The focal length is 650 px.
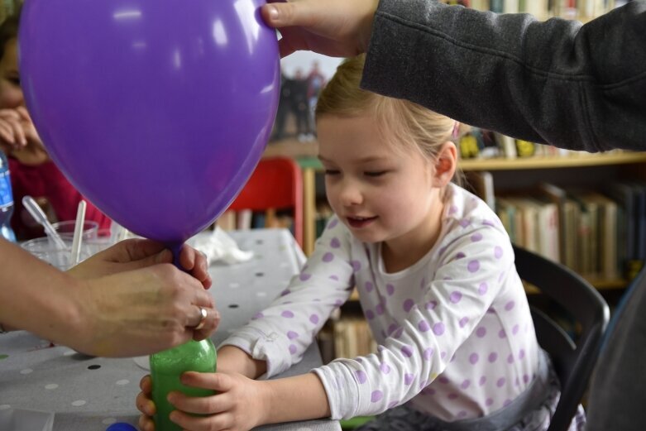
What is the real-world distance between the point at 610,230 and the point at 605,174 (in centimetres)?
31

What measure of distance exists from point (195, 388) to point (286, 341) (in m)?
0.21

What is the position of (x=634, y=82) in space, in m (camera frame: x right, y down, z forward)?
(0.25, -0.11, 0.53)

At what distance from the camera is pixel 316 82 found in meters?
2.30

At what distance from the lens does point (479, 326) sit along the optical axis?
3.20 feet

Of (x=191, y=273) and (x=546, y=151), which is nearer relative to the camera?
(x=191, y=273)

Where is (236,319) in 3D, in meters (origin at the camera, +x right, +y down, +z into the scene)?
(-0.13, 0.15, 0.95)

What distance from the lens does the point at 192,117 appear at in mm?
542

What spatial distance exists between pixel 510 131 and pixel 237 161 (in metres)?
0.27

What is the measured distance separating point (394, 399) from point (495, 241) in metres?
0.29

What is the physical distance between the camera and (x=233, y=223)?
6.86 ft

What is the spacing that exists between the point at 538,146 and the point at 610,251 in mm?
486

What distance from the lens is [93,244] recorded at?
3.29 ft

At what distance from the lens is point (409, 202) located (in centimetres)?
97

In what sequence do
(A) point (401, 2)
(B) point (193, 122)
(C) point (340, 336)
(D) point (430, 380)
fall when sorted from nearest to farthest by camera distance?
(B) point (193, 122) < (A) point (401, 2) < (D) point (430, 380) < (C) point (340, 336)

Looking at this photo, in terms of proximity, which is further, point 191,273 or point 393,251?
point 393,251

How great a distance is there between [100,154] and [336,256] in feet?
1.77

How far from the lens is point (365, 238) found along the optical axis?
0.98 metres

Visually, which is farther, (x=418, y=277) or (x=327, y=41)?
(x=418, y=277)

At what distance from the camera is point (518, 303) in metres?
0.96

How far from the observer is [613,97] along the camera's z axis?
0.55 meters

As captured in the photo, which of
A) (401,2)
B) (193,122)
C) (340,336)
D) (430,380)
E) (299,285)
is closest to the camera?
(193,122)

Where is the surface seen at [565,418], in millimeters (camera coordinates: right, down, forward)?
(320, 267, 857)
